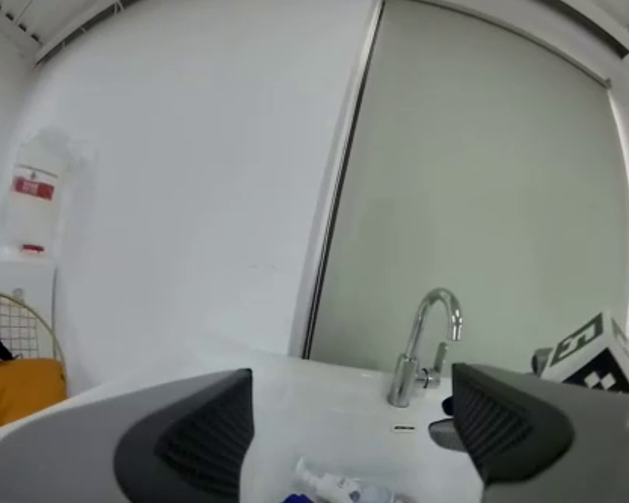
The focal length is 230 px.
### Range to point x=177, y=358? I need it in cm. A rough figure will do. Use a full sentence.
The z-distance from the camera to point x=177, y=358 is 44 cm.

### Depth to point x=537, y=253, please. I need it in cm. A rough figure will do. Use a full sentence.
From the viewpoint of this photo, point x=537, y=253 is 56 cm away.

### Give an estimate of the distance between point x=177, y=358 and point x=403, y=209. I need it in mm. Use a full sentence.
The 3D distance between point x=177, y=358 and point x=403, y=209 comes to 705 mm.

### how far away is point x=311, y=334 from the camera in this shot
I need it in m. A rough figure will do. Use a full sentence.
In camera coordinates, point x=311, y=334 has a depth of 0.63 m.

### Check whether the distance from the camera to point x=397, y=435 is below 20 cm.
No.

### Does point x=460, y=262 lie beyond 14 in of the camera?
Yes.

